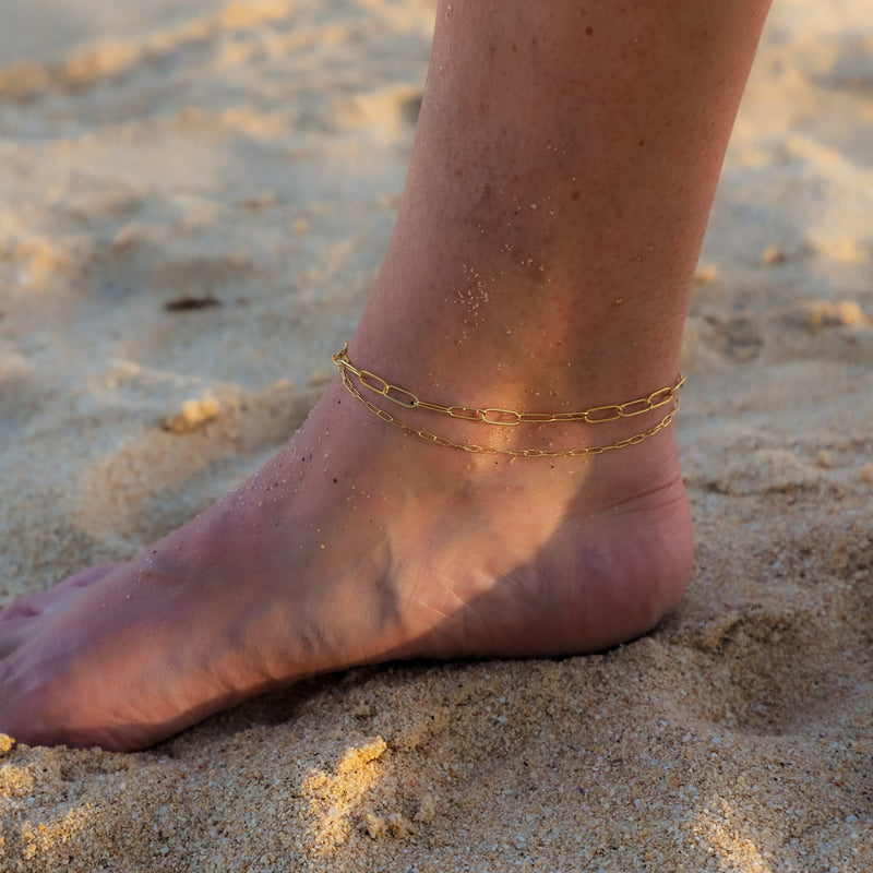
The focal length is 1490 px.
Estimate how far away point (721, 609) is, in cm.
40.7
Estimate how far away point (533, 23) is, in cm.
34.3
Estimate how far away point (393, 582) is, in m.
0.39
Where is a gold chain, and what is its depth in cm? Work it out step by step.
Location: (505, 415)
Edge pixels: (351, 395), (669, 425)
Apparent span = √((669 − 351)² + (425 − 395)²) = 319 px
True span ≈ 8.3 cm
Depth = focal length × true span ÷ apparent span = 1490 × 8.3 ÷ 319 = 38.8 cm
